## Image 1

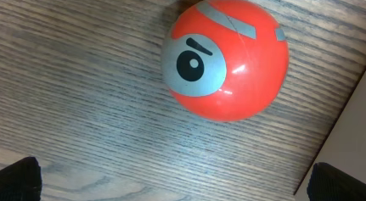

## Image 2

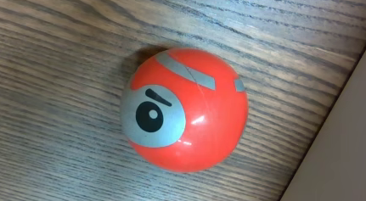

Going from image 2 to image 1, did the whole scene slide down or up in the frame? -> up
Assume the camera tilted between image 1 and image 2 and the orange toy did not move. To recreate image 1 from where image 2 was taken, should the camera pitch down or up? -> down
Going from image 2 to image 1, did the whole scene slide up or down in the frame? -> up
